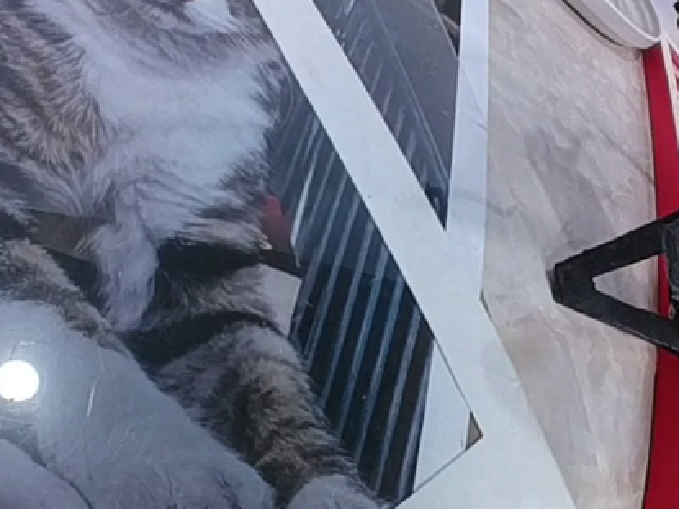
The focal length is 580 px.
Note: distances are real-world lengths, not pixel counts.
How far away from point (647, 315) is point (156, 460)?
0.19m

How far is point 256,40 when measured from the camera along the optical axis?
0.17 meters

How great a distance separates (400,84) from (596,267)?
3.90 inches

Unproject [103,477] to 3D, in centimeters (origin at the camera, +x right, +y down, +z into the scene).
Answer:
(-4.7, 4.4, 10.3)

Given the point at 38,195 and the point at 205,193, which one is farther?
the point at 205,193

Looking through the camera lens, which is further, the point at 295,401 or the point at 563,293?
the point at 563,293

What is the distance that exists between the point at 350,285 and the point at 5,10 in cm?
12.2

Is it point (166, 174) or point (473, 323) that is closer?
point (166, 174)

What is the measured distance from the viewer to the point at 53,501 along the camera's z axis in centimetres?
9.6

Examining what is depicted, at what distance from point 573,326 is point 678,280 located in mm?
100

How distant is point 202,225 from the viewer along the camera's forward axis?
13.8cm

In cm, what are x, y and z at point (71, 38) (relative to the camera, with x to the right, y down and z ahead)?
(-7.1, -5.9, 13.7)

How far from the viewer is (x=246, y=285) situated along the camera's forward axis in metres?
0.14

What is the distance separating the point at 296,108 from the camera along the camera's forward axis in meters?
0.17

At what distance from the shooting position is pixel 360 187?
17.0cm

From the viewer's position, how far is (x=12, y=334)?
10.4 cm

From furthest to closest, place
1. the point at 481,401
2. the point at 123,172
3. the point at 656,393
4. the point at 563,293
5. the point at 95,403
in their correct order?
1. the point at 656,393
2. the point at 563,293
3. the point at 481,401
4. the point at 123,172
5. the point at 95,403

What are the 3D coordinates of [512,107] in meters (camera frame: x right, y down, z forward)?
(0.079, -0.068, 0.252)

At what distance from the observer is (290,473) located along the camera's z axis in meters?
0.12

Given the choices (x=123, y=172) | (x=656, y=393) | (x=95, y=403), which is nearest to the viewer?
(x=95, y=403)

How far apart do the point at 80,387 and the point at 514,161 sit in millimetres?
191

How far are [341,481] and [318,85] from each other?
11.7 cm

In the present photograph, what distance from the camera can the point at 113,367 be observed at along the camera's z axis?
4.45 inches
